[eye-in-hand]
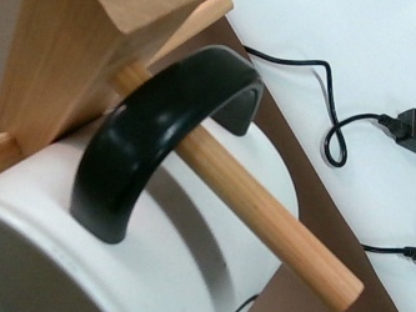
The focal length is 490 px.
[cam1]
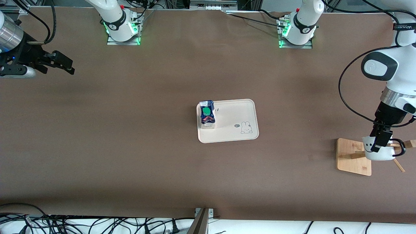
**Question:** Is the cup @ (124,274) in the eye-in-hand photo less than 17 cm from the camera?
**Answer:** Yes

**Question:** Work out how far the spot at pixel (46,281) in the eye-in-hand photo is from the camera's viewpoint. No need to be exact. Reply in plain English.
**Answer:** It's roughly 18 cm from the lens.

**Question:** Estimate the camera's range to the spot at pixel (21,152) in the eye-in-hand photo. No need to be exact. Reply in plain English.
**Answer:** Maybe 19 cm.

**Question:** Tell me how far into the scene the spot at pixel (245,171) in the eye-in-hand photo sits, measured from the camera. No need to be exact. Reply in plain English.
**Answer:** About 11 cm.

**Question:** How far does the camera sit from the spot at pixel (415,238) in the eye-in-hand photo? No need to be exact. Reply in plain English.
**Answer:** The depth is 60 cm.

